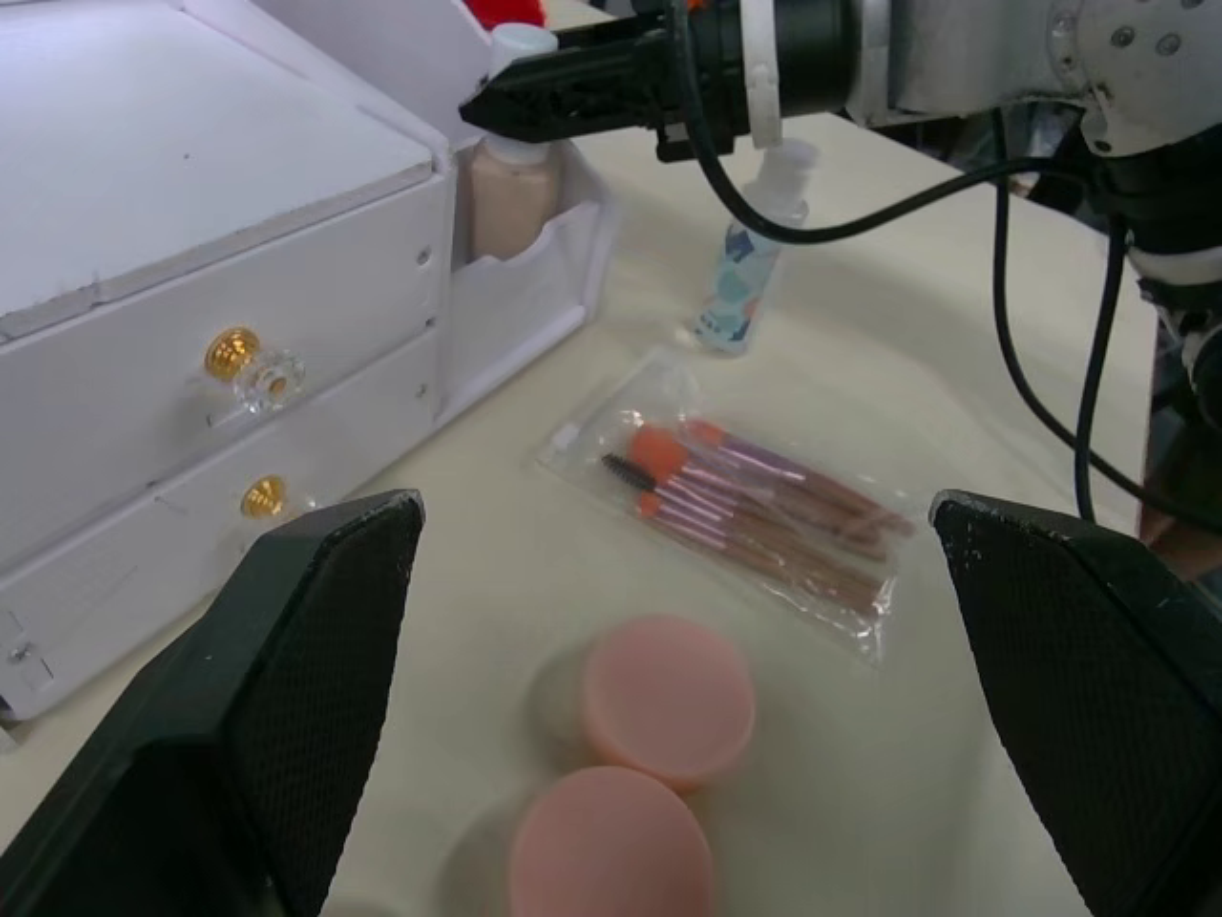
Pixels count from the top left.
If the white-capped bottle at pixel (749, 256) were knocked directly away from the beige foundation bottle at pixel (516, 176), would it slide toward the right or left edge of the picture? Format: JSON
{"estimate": "right"}

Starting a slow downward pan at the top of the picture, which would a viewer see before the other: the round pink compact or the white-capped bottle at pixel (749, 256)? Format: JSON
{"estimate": "the white-capped bottle"}

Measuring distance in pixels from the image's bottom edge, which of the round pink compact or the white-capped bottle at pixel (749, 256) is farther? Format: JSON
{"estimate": "the white-capped bottle"}

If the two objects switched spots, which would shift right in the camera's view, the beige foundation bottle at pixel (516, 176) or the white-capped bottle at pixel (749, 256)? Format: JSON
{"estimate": "the beige foundation bottle"}

